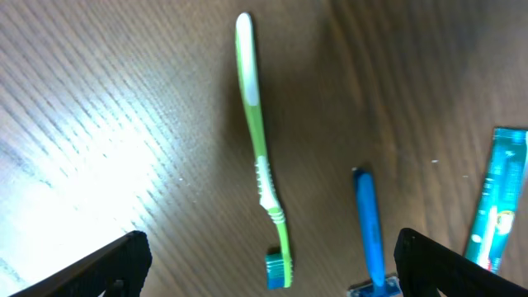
Ignoring sideways offset, the green soap packet at <506, 164> is ahead of the fingertips along the tool axis by 10.2cm.
Relative to my fingers, the green soap packet at <506, 164> is on my right.
